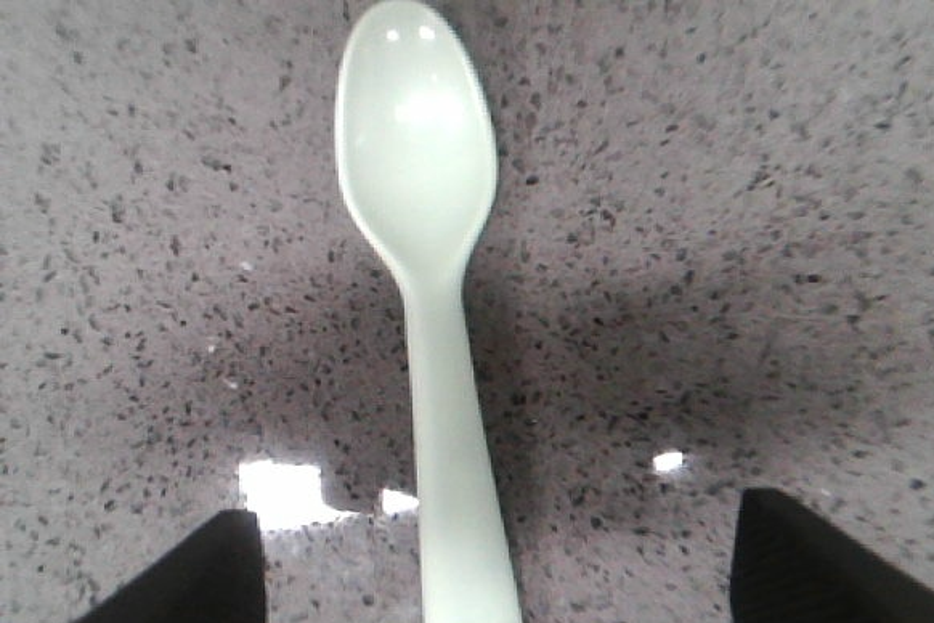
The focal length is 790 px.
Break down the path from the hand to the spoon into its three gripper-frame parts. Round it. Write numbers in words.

two centimetres to the left / five centimetres up / six centimetres forward

